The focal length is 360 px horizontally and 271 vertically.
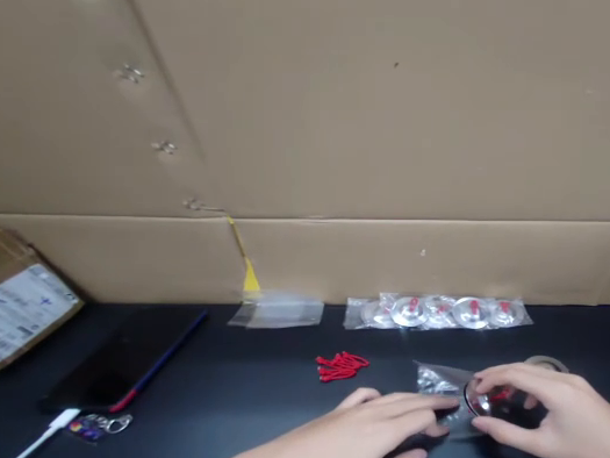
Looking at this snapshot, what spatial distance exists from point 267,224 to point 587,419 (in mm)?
398

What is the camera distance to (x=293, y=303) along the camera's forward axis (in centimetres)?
53.1

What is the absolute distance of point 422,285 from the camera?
46.9 cm

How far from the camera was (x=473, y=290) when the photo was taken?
0.45m

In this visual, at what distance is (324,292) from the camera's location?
515 mm

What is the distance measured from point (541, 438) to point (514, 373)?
0.06 metres

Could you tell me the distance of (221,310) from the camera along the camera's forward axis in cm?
54.6

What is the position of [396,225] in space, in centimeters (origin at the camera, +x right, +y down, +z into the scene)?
(10.1, -0.7, 42.3)

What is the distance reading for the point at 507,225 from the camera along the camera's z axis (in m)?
0.39

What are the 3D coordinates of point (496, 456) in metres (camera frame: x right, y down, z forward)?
(0.158, 0.271, 0.266)

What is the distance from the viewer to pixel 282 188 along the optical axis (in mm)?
434

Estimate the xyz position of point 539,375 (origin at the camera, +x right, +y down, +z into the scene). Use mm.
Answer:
(175, 153, 233)

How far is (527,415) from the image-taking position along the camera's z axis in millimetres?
265

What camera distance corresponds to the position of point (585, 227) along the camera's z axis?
35.8 cm

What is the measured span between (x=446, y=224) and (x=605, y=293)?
0.912 feet

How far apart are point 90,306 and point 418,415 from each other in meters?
0.49
